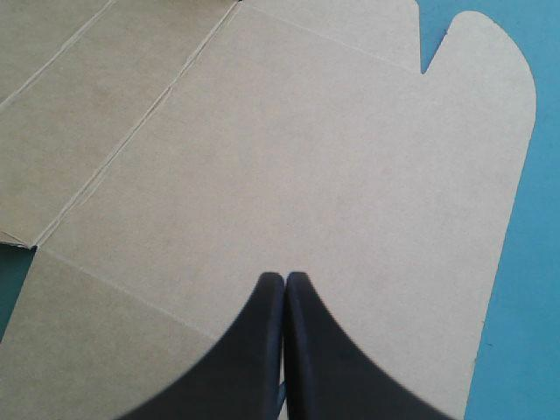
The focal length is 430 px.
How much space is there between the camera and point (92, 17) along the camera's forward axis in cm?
38.3

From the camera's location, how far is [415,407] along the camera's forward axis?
0.062m

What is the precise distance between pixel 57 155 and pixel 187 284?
0.455 feet

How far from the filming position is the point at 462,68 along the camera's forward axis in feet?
1.293

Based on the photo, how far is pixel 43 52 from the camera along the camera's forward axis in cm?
36.1

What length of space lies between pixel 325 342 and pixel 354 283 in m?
0.217

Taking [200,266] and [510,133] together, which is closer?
[200,266]

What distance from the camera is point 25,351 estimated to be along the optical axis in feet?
0.843

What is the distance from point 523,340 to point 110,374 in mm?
260

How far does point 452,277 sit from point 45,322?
0.265 metres

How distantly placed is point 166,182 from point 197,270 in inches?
2.81

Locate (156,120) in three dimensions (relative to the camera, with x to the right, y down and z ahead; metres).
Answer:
(-0.096, -0.054, 0.340)

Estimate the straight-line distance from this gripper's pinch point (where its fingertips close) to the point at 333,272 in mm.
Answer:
179

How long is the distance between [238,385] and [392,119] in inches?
12.70

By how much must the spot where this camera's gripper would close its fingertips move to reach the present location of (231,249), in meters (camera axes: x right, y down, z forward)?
(-0.034, 0.009, 0.174)

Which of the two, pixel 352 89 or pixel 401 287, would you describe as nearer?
pixel 401 287

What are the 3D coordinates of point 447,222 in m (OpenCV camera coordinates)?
(0.124, 0.024, 0.320)

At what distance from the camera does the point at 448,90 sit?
381mm

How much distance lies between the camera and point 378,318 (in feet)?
0.931

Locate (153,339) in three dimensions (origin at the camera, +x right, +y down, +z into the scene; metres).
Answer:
(-0.077, 0.092, 0.267)

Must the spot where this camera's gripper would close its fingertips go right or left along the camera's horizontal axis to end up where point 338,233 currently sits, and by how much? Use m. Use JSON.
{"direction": "right", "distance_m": 0.041}

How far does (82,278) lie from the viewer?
0.279 meters

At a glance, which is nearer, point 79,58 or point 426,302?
point 426,302

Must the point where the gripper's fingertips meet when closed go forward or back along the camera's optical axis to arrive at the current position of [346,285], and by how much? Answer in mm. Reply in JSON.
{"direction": "forward", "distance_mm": 170}

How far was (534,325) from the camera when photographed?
290 mm
